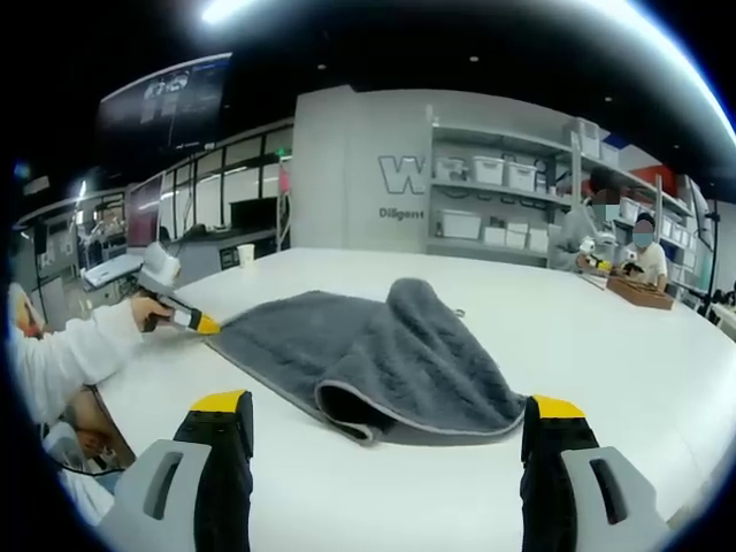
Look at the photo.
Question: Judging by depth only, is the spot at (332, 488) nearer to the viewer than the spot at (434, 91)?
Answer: yes

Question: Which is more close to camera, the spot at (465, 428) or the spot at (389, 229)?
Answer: the spot at (465, 428)

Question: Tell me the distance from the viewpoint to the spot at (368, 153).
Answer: 2.6 m

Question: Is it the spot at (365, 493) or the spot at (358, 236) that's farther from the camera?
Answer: the spot at (358, 236)

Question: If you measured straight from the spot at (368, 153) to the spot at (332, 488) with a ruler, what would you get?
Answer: 3.0 m

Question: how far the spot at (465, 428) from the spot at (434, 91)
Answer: 3.2 m

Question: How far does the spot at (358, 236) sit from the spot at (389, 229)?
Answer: 0.4 m

